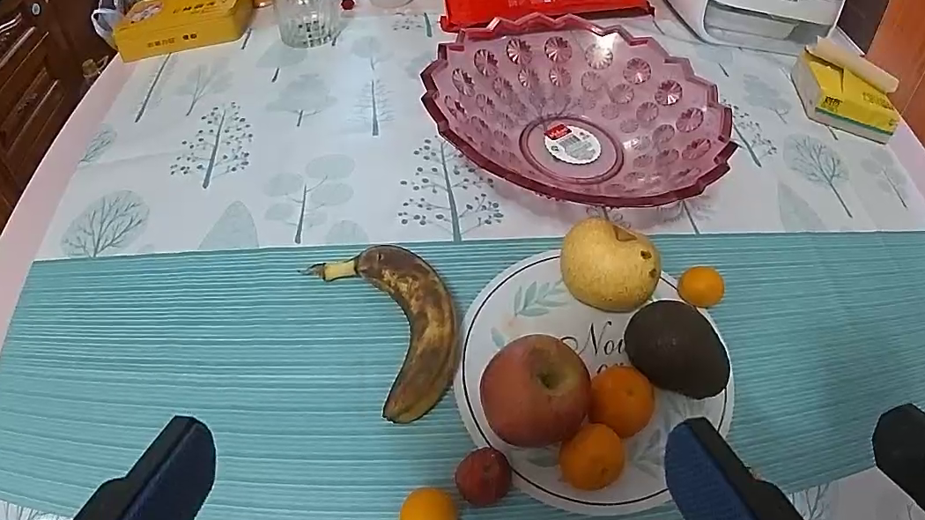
In a list sorted by decreasing x-coordinate, would an object exactly at the image centre come after or before the yellow pear? -> After
Looking through the back of a transparency of this image, is the brown banana on the left or right of the yellow pear? -> Right
To push the dark avocado off the nearer of the photo's left and right edges, which side of it do I poke, left or right? -> Left
Listing the brown banana and the dark avocado by position from left to right, someone accidentally reversed the order. Which ended up first, the dark avocado or the brown banana? -> The dark avocado
With x increasing rightward, is the step dx from the yellow box near 204,16 to the image centre positive? -> Yes
